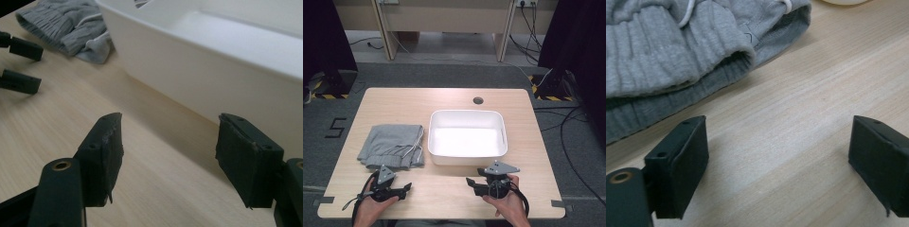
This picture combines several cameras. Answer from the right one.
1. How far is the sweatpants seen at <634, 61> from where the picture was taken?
I'd say 10 cm.
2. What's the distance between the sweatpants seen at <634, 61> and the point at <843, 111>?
roughly 11 cm
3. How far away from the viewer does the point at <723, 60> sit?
It's roughly 12 cm from the lens.
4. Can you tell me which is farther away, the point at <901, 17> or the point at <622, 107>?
I think the point at <901, 17>.
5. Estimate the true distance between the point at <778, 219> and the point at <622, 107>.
My estimate is 9 cm.
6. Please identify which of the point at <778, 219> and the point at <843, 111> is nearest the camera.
It's the point at <778, 219>.
